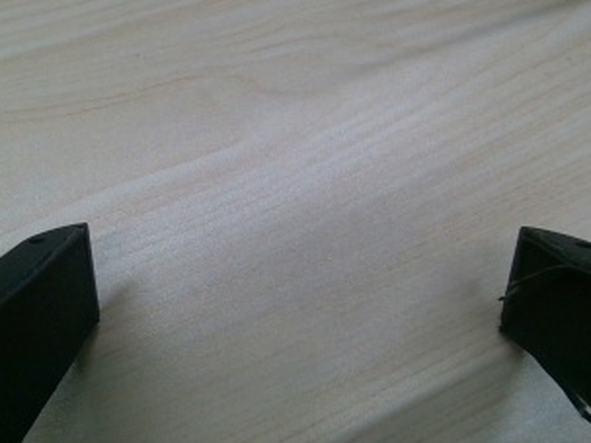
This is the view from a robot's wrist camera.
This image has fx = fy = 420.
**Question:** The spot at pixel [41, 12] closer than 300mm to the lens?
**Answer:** Yes

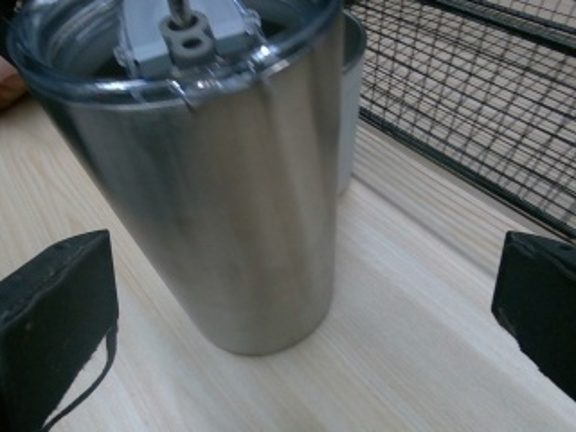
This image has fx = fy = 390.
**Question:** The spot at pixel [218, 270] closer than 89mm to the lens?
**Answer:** No

